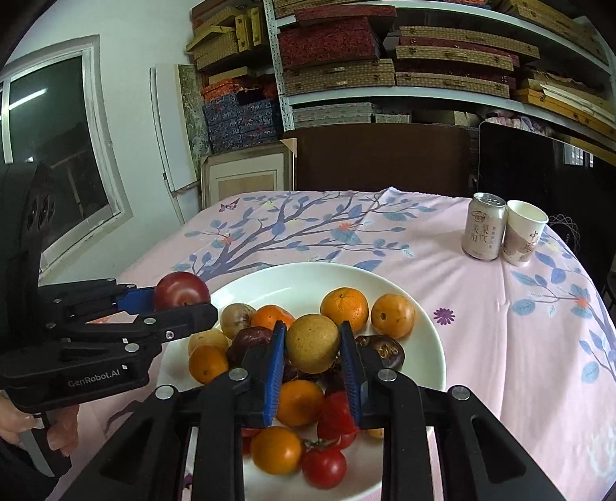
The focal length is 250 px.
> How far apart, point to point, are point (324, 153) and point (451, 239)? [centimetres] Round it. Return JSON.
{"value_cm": 91}
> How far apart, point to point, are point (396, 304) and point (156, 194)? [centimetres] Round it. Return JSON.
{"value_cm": 145}
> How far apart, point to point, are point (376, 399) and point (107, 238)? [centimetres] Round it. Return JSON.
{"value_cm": 140}
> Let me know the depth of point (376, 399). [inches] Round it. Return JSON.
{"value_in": 3}
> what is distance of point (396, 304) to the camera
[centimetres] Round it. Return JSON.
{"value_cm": 21}
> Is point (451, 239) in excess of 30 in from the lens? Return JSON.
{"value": false}
